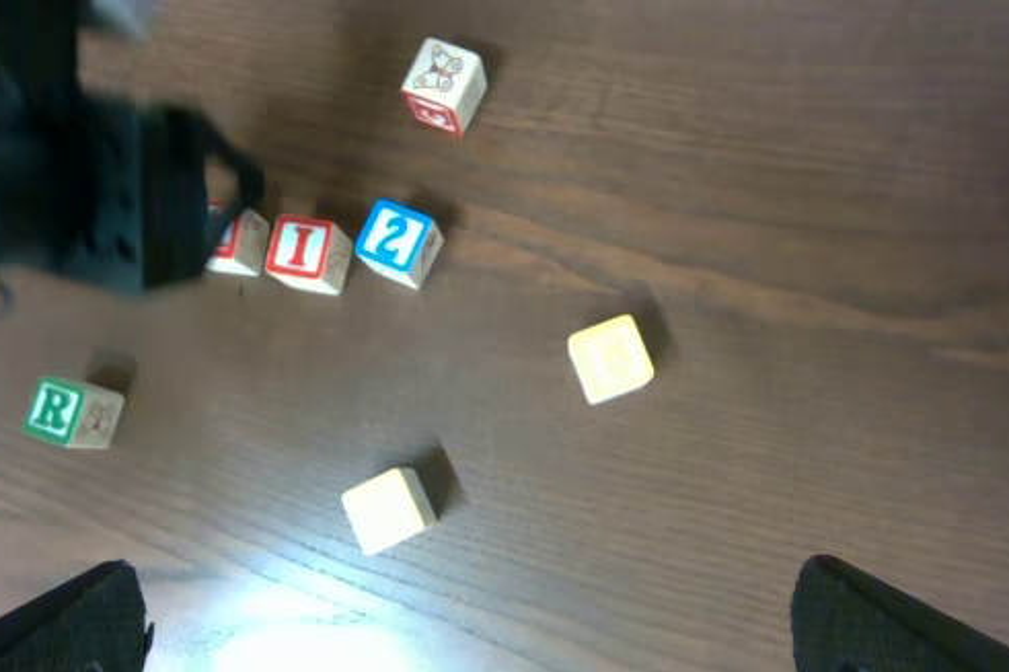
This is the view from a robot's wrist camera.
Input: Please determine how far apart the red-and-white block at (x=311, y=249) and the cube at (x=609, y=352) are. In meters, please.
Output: It's about 0.148m.
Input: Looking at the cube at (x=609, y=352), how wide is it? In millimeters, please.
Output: 30mm
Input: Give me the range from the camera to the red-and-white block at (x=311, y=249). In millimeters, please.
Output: It's 321mm away.
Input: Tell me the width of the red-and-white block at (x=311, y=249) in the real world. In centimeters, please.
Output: About 3.8cm.
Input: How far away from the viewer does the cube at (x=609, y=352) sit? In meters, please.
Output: 0.290m from the camera.
